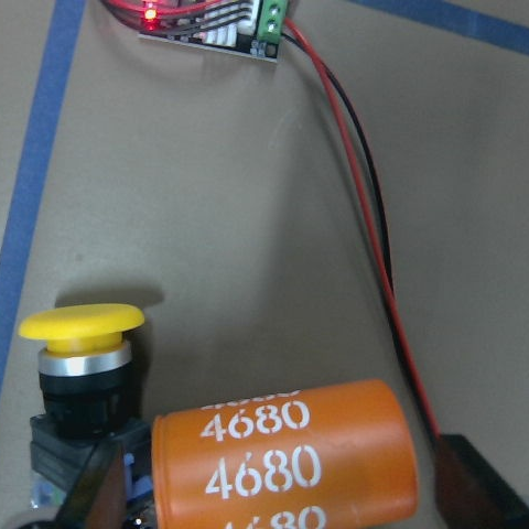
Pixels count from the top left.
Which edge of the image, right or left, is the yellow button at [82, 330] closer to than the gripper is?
left
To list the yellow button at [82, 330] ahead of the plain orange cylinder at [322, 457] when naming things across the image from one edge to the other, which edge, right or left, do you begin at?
left
